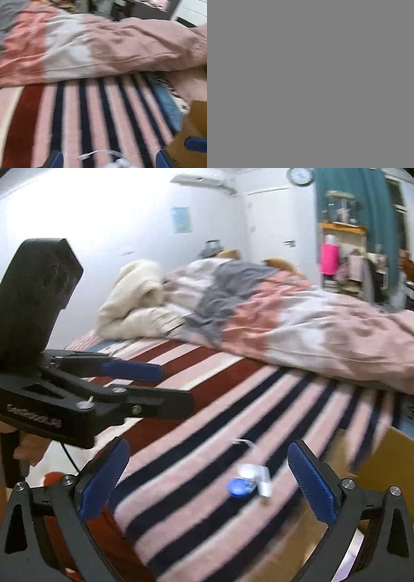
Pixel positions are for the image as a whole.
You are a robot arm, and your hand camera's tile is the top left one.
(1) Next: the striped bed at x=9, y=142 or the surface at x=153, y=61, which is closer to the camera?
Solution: the striped bed at x=9, y=142
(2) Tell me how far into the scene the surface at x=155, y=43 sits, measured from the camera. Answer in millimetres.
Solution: 544mm
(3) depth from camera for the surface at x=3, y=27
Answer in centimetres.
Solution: 46.1cm
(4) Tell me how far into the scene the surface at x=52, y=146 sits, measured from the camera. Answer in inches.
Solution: 11.8in
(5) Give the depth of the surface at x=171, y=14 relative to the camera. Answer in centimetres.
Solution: 134.8cm
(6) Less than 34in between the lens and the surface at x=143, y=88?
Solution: yes
